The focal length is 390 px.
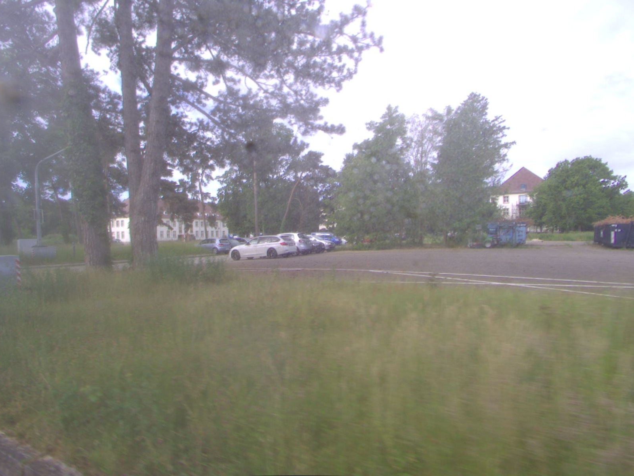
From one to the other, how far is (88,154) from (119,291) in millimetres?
5236

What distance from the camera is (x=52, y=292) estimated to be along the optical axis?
7.26 metres

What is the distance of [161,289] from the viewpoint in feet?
25.0

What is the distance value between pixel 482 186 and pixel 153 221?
2138 centimetres

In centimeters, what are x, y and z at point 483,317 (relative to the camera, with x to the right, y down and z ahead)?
(221, 102, 528)

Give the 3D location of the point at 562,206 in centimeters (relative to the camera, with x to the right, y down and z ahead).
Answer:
(3980, -488, 6556)

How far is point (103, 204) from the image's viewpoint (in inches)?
439

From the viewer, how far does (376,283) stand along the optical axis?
8.62 meters

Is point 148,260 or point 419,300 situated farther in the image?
point 148,260

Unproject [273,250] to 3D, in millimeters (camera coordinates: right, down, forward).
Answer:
(-2712, 724, 23869)

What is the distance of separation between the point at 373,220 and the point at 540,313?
23151 millimetres

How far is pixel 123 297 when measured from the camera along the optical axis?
7321 mm

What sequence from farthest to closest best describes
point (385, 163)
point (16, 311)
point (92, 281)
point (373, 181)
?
1. point (373, 181)
2. point (385, 163)
3. point (92, 281)
4. point (16, 311)

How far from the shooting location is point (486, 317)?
5.27 meters

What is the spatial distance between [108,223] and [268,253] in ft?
43.5

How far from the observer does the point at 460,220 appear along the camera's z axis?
2830 centimetres

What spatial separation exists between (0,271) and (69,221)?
78046 millimetres

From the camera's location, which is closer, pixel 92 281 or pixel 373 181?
pixel 92 281

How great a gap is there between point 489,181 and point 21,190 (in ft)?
138

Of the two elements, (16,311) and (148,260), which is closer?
(16,311)

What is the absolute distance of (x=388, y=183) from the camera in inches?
1302

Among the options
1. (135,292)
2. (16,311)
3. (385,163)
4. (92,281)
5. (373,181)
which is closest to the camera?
(16,311)

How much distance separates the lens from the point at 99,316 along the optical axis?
18.5ft
